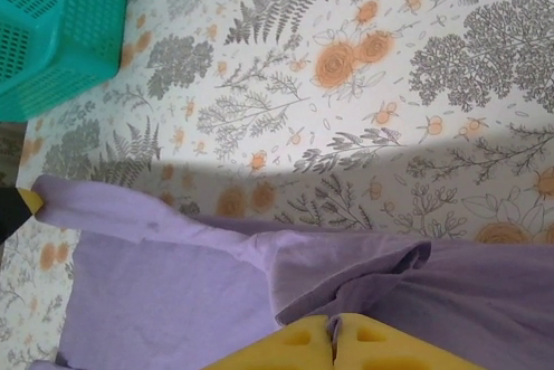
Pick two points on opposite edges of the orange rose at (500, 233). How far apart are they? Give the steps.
True span: about 3.1 cm
Endpoints: (478, 233), (527, 233)
Span in the image = 527 - 478 = 49 px
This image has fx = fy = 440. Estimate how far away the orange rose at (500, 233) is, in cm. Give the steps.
Distance = focal length * true span / span in the image = 440 * 3.1 / 49 = 27.8 cm
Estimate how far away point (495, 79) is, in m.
0.321
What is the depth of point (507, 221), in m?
0.295
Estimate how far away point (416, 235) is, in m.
0.328
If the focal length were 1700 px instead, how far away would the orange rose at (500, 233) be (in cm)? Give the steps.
Distance = focal length * true span / span in the image = 1700 * 3.1 / 49 = 107.6 cm
